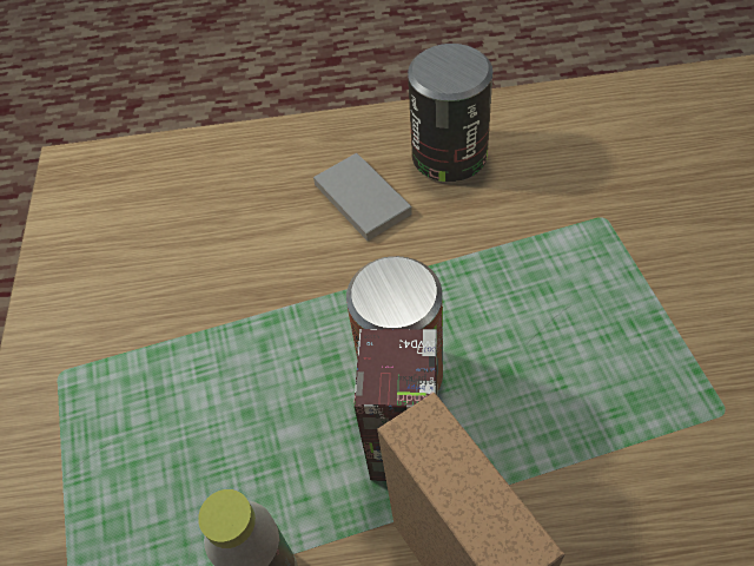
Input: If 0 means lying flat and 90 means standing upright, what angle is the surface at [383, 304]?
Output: 0 degrees
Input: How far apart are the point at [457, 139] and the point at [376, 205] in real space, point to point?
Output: 9.5 cm
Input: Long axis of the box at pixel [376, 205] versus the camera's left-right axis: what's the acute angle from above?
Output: 54 degrees
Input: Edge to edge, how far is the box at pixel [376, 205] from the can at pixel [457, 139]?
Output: 3.6 cm
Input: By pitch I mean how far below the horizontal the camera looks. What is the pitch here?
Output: 55 degrees
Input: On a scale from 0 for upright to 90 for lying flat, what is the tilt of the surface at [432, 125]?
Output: 0 degrees
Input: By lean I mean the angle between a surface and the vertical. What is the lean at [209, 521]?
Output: 90 degrees
